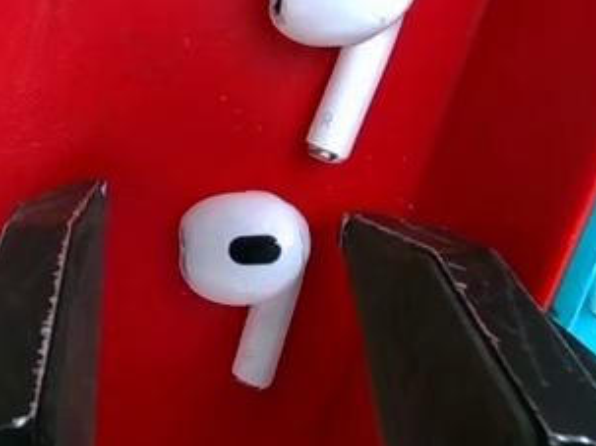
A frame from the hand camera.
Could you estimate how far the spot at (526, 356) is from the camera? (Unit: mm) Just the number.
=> 74
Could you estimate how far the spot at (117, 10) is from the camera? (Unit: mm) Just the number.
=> 96
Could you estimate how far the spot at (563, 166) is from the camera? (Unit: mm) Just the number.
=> 92
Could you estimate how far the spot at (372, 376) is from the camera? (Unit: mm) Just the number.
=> 106
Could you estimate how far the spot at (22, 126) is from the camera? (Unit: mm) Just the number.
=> 98
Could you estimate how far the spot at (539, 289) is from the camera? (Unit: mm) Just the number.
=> 93
